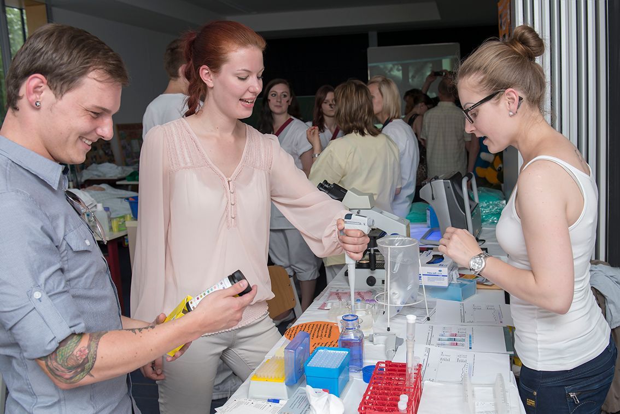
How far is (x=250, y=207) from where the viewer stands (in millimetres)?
1901

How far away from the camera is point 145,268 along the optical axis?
6.01 feet

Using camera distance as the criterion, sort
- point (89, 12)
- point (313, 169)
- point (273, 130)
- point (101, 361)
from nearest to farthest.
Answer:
point (101, 361) < point (313, 169) < point (273, 130) < point (89, 12)

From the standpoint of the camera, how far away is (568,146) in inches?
59.1

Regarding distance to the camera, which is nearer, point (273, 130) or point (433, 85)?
point (273, 130)

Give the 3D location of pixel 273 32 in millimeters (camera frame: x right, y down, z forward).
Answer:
(-688, -3293, 10453)

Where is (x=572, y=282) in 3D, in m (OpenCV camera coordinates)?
(0.66, 0.19, 1.38)

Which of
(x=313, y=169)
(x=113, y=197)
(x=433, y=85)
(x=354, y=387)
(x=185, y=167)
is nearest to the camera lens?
(x=354, y=387)

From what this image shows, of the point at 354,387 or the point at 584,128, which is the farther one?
the point at 584,128

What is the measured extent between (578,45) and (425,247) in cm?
132

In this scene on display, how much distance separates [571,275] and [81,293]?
116 cm

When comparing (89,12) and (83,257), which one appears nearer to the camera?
(83,257)

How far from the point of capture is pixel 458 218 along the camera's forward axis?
2992 millimetres

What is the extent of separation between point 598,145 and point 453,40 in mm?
8614

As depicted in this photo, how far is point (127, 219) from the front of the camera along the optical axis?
14.2ft

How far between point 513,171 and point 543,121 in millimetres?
1970

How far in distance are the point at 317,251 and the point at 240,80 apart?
67 centimetres

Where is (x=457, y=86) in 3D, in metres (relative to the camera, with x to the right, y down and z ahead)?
(0.45, -0.37, 1.70)

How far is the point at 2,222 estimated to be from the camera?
1.01 m

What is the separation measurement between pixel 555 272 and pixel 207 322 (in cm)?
85

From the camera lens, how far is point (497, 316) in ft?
6.65

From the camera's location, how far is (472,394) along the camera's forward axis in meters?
1.42

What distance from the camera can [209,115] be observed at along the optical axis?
193cm
